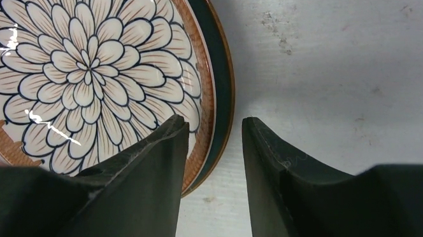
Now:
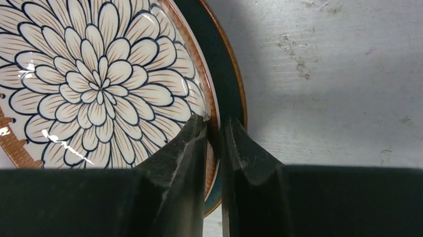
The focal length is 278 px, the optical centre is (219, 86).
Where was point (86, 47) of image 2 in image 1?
[75, 26]
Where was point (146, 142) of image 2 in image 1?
[134, 123]
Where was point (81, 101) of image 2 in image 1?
[66, 82]
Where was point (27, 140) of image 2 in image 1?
[6, 120]
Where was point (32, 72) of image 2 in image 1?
[12, 49]
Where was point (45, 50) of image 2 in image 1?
[29, 27]
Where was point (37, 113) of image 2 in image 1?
[18, 93]
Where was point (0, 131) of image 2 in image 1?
out of view
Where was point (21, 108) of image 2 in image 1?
[0, 88]
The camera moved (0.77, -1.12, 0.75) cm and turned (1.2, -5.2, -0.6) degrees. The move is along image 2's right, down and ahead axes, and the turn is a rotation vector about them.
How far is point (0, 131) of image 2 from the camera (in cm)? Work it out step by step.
Same point in image 1: out of view, so can't triangulate
Depth ≈ 21.7 cm
